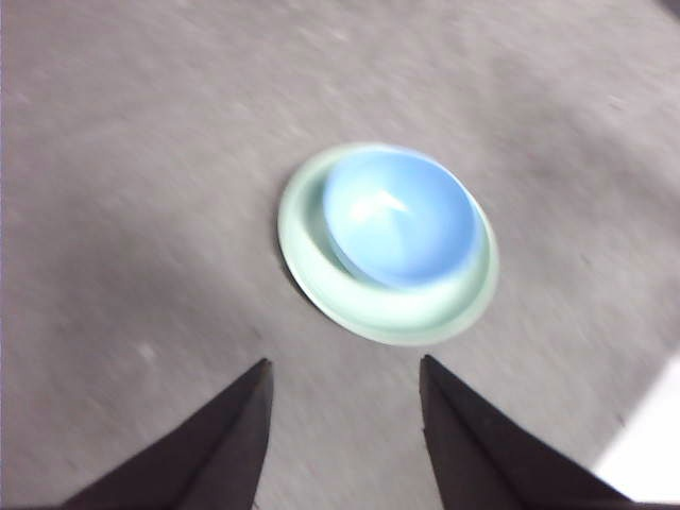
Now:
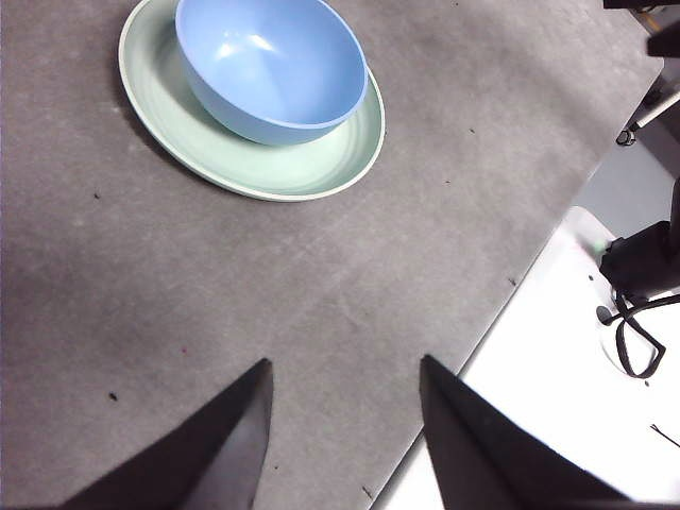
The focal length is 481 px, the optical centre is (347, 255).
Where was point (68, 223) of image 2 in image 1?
[235, 357]
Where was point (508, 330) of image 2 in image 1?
[613, 474]
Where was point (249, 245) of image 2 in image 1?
[368, 377]
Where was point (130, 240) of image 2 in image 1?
[277, 372]
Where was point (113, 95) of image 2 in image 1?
[272, 248]
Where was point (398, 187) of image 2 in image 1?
[506, 320]
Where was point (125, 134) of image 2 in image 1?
[280, 280]
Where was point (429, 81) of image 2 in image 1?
[542, 212]
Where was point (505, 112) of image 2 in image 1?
[622, 238]
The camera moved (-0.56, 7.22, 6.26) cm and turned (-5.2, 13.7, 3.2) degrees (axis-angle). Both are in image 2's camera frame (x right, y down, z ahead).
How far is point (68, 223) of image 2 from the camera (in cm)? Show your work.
Same point in image 1: (235, 357)
Lens distortion: small
With the camera's turn undone = (235, 357) rotated by (5.2, -13.7, -3.2) degrees = (112, 329)
Parallax in y = 329 - 223 = 106 px
Pixels from centre = 329 - 255 = 74 px
Depth = (focal length × move down - pixels from centre × move ahead) / parallax = (481 × 7.22 - 74 × 6.26) / 106 = (3472.82 - 463.24) / 106 = 3009.58 / 106 = 28.4 cm
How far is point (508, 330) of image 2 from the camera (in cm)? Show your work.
Same point in image 1: (613, 474)
Lens distortion: small
With the camera's turn undone = (613, 474) rotated by (5.2, -13.7, -3.2) degrees = (481, 395)
Parallax in y = 395 - 330 = 65 px
Pixels from centre = 395 - 255 = 140 px
Depth = (focal length × move down - pixels from centre × move ahead) / parallax = (481 × 7.22 - 140 × 6.26) / 65 = (3472.82 - 876.4) / 65 = 2596.42 / 65 = 39.9 cm
